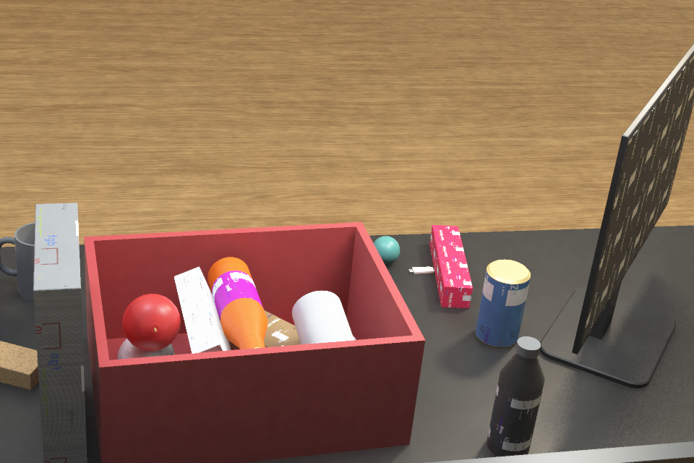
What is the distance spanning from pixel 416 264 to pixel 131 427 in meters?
0.680

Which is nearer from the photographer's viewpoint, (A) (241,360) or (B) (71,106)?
(A) (241,360)

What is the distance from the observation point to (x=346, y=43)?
4.497m

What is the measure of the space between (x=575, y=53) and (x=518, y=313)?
10.383 ft

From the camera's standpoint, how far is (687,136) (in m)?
3.989

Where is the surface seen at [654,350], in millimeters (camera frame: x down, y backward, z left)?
(182, -1712, -471)

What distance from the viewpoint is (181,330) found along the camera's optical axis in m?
1.652

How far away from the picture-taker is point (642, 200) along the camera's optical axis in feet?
5.222

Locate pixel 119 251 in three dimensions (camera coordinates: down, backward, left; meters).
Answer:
(0.028, -1.558, 0.316)

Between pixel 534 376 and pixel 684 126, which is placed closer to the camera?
pixel 534 376

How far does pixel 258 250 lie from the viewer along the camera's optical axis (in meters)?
1.615

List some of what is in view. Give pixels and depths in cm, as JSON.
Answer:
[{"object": "can", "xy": [502, 303], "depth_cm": 165.4}, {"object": "ball", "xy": [387, 249], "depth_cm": 185.0}]

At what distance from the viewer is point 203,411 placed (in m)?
1.369

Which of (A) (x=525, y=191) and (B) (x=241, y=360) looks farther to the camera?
(A) (x=525, y=191)

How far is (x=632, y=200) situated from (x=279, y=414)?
0.550m

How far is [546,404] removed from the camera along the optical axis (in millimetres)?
1589

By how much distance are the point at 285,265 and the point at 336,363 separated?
0.951 ft

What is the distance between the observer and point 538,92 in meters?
4.228
